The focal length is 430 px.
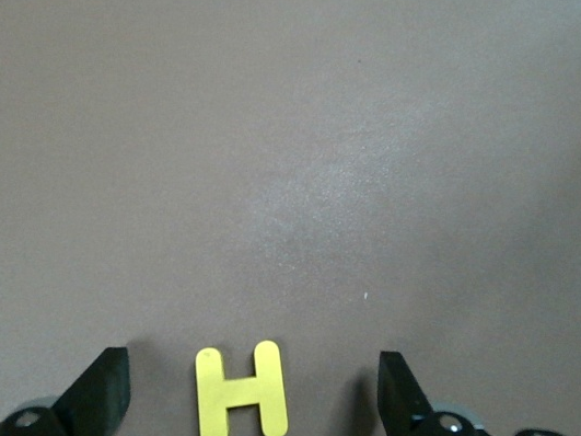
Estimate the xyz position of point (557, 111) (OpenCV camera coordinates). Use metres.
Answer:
(0.130, -0.052, 0.208)

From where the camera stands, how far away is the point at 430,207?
183 mm

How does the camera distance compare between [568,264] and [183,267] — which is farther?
[568,264]

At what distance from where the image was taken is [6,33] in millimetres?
181

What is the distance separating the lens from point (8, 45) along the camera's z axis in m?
0.180

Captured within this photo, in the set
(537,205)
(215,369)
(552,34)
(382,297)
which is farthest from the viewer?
(552,34)

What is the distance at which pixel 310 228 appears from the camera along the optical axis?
17.3 centimetres

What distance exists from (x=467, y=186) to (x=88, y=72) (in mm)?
174

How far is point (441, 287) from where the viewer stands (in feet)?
0.567

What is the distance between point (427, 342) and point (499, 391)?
3.2 cm

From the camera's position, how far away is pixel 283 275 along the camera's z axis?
6.53 inches

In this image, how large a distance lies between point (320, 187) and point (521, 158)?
9.7cm

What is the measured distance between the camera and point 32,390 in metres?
0.142

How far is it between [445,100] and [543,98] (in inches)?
2.04

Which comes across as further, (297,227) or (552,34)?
(552,34)

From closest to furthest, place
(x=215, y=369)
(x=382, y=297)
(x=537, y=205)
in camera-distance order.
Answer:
(x=215, y=369) → (x=382, y=297) → (x=537, y=205)

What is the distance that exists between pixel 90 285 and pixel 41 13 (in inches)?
5.03

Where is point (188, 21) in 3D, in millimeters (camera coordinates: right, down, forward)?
(-48, -92, 196)

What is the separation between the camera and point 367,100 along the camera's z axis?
195mm

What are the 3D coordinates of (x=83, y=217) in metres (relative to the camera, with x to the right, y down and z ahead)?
(-0.080, 0.000, 0.162)

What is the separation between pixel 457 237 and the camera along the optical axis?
18.1 centimetres

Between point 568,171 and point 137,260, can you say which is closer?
point 137,260
